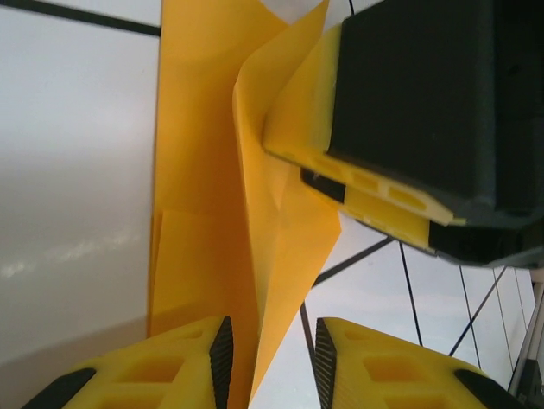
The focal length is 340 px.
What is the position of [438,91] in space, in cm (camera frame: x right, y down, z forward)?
(3.5, -2.4, 7.3)

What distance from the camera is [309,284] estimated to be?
0.474 feet

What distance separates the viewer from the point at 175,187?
107mm

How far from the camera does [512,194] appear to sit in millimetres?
68

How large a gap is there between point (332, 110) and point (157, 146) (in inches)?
2.13

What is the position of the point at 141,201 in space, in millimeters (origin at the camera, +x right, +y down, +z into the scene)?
(-38, -1, 99)

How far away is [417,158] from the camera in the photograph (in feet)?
0.235

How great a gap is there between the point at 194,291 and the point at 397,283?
0.457 feet

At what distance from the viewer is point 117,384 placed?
0.195 ft

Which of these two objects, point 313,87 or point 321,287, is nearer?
point 313,87

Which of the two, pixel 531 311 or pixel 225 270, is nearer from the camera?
pixel 225 270

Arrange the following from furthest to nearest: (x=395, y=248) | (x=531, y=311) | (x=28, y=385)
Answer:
(x=531, y=311) → (x=395, y=248) → (x=28, y=385)

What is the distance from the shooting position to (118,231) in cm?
9.3

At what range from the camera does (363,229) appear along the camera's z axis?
18.3 centimetres

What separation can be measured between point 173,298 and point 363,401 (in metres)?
0.064

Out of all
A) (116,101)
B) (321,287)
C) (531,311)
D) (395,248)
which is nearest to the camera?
(116,101)

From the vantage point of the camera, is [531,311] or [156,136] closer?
[156,136]

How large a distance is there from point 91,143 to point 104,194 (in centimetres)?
1.4

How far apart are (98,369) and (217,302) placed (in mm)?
50

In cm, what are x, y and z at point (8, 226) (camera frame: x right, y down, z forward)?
(-6.0, 0.5, 7.6)

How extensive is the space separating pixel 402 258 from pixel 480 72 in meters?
0.159

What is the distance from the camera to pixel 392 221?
139 millimetres

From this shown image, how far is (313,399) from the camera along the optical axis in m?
0.138
